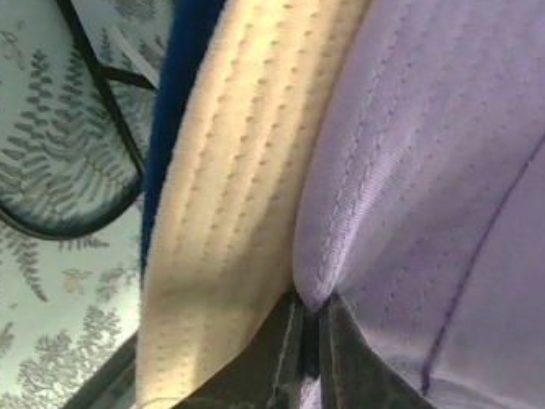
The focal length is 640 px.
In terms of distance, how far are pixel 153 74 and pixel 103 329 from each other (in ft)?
0.411

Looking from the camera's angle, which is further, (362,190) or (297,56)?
(362,190)

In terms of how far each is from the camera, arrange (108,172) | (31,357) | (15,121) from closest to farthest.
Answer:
(15,121) < (31,357) < (108,172)

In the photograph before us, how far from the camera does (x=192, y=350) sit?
13.4 cm

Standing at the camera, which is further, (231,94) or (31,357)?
(31,357)

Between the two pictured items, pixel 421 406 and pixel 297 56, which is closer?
pixel 421 406

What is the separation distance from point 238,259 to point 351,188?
0.028 meters

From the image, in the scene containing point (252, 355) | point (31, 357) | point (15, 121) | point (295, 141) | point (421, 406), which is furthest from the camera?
point (31, 357)

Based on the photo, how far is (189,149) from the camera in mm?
113

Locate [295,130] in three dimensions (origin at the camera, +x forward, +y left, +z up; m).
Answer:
(0.123, -0.005, 0.014)

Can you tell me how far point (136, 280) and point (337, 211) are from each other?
22.3cm

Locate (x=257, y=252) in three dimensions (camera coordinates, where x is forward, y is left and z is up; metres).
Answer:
(0.130, 0.003, -0.010)

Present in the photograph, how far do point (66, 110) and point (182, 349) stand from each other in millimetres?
156

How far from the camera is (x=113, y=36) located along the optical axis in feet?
0.906

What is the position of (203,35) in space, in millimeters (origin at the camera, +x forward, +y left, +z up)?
(119, 12, 31)

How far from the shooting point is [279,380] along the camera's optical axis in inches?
3.59

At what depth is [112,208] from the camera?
301 millimetres

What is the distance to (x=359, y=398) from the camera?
0.272 feet

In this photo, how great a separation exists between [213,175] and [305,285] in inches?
1.31

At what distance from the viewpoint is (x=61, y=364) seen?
0.948 feet

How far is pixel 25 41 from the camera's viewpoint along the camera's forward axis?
0.232 meters

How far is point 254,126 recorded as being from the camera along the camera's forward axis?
0.384ft
